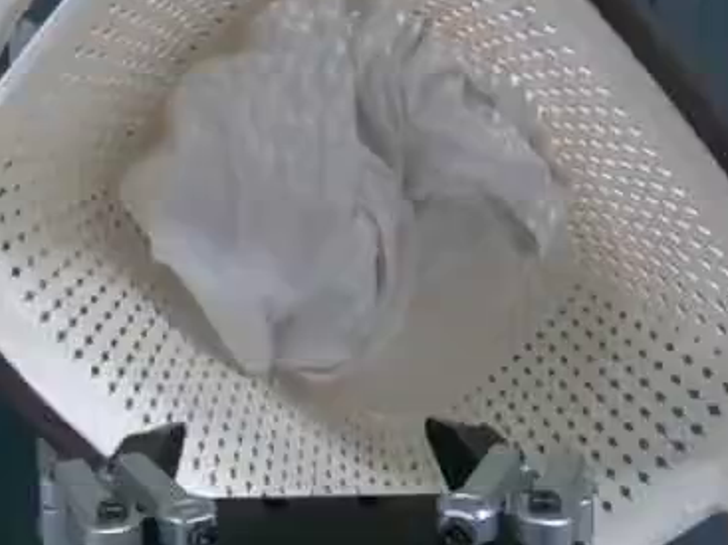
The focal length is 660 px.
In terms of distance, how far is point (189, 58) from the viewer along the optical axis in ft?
1.300

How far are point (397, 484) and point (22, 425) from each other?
318 millimetres

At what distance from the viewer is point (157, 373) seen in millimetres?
385

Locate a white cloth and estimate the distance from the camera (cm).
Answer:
[322, 193], 40.7 cm

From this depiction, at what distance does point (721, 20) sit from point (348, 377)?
0.372 metres

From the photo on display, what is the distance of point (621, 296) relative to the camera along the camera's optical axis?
0.459 metres

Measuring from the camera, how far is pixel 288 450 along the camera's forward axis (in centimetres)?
43.6

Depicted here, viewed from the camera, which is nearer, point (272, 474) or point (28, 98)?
point (28, 98)

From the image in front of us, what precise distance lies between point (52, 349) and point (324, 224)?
0.179 metres

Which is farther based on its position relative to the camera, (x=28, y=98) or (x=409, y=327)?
(x=409, y=327)

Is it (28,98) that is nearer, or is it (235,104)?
(28,98)

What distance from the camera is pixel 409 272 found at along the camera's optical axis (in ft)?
1.602

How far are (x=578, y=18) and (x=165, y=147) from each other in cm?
24.6

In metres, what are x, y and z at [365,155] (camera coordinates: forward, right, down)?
(0.412, 0.000, -0.073)

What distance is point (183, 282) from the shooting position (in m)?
0.410

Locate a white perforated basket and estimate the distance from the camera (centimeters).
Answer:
(637, 314), 44.3 centimeters

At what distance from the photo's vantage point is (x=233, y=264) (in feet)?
1.341

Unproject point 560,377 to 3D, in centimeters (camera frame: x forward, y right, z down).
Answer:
(47.4, 13.5, 7.3)

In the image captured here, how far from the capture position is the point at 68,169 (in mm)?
351
